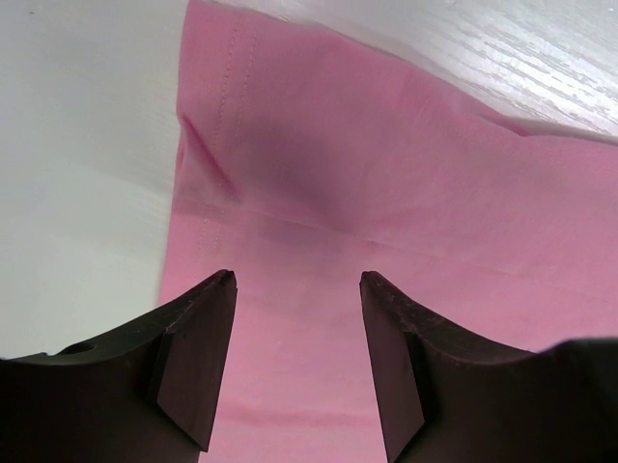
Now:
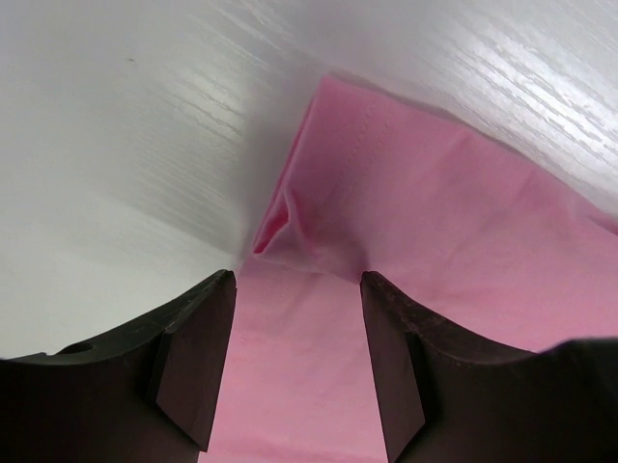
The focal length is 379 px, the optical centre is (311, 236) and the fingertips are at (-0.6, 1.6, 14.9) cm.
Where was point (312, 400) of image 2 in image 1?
[273, 354]
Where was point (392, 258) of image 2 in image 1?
[308, 186]
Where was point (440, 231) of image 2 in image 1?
[342, 148]
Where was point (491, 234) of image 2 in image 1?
[390, 145]
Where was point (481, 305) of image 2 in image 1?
[408, 228]
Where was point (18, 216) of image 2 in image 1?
out of view
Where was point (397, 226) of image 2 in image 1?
[303, 149]
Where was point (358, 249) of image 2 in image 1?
[275, 180]
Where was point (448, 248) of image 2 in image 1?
[357, 168]
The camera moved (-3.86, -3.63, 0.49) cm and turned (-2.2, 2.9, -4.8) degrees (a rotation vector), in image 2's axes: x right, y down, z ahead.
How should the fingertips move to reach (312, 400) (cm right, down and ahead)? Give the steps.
Match in image 1: (273, 354)
Lens distortion: small
Without the rotation = (273, 354) rotated by (2.2, -2.9, 4.8) degrees = (245, 335)
Shift in x = 245 − 312 = -67 px
Pixels from centre = 245 − 311 = -66 px
Depth = (focal length × move right − pixels from centre × move ahead) ÷ shift = (379 × (-3.86) − (-66) × 0.49) ÷ (-67) = (-1462.94 − (-32.34)) ÷ (-67) = -1430.6 ÷ (-67) = 21.4 cm
Right of the camera = (x − centre x) × depth ÷ focal length = (312 − 311) × 21.4 ÷ 379 = 0.1 cm
Down from the camera = (y − centre y) × depth ÷ focal length = (400 − 236) × 21.4 ÷ 379 = 9.3 cm
From the fingertips = (right, down, depth) − fingertips = (0.1, 9.3, 21.4) − (-0.6, 1.6, 14.9) = (0.7, 7.7, 6.5) cm
Would closing now pinch that exact spot? no
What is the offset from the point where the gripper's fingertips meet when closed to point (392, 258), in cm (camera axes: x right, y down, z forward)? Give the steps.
Match in image 1: (308, 186)
Lens distortion: small
Without the rotation = (308, 186) rotated by (2.2, -2.9, 4.8) degrees = (294, 170)
Shift in x = 294 − 392 = -98 px
Pixels from centre = 294 − 311 = -17 px
Depth = (focal length × move right − pixels from centre × move ahead) ÷ shift = (379 × (-3.86) − (-17) × 0.49) ÷ (-98) = (-1462.94 − (-8.33)) ÷ (-98) = -1454.61 ÷ (-98) = 14.8 cm
Right of the camera = (x − centre x) × depth ÷ focal length = (392 − 311) × 14.8 ÷ 379 = 3.2 cm
Down from the camera = (y − centre y) × depth ÷ focal length = (258 − 236) × 14.8 ÷ 379 = 0.9 cm
From the fingertips = (right, down, depth) − fingertips = (3.2, 0.9, 14.8) − (-0.6, 1.6, 14.9) = (3.8, -0.7, -0.1) cm
Would closing now pinch that exact spot? maybe
